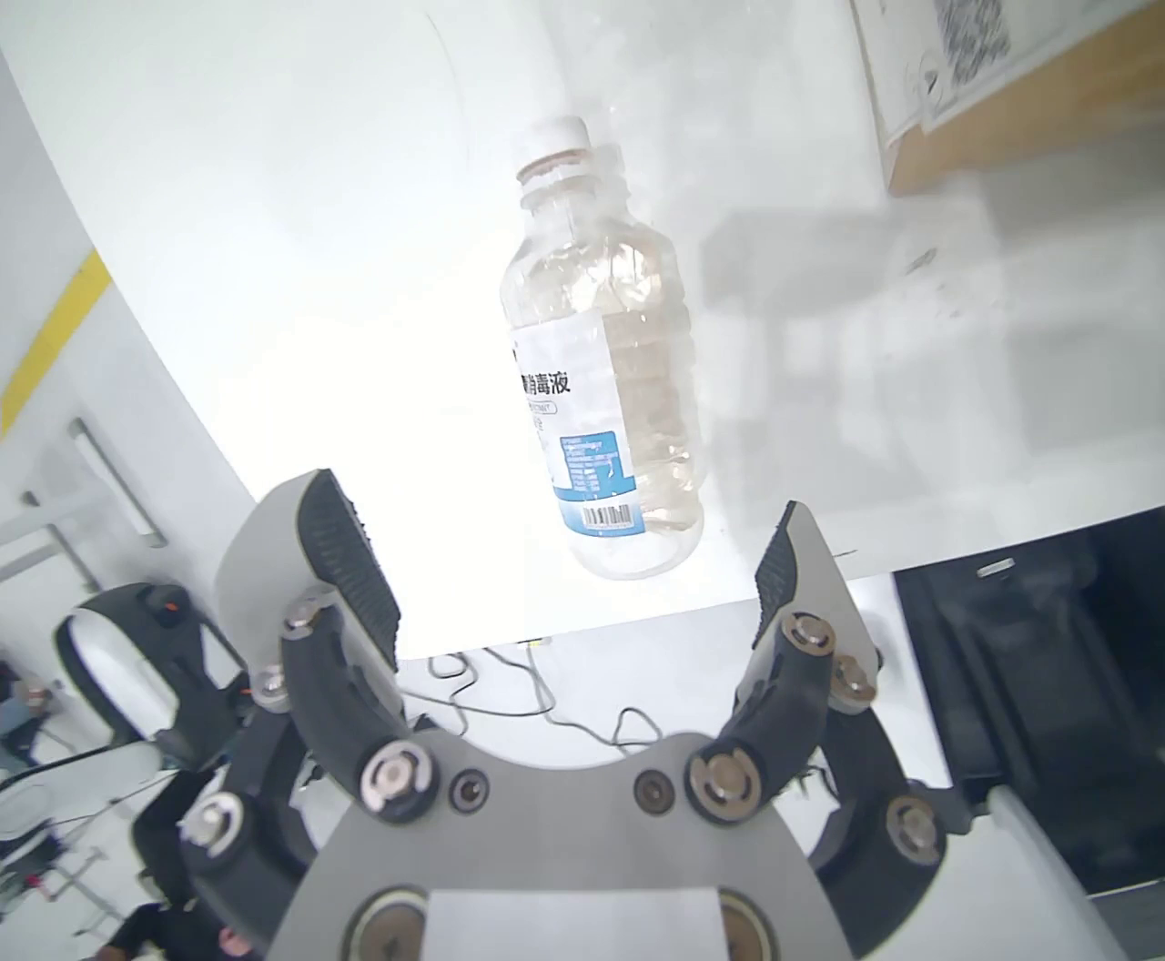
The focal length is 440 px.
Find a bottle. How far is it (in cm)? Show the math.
Pixel: (606, 364)
Endpoints: (550, 122), (659, 573)
Size in pixels = √((659 - 550)² + (573 - 122)²) = 464 px
Actual size ≈ 17.8 cm
Distance from the camera = focal length · actual size / size in pixels = 440 · 17.8 / 464 = 16.9 cm
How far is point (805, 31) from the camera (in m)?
0.150
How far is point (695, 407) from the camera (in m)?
0.219
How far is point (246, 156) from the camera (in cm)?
22.8
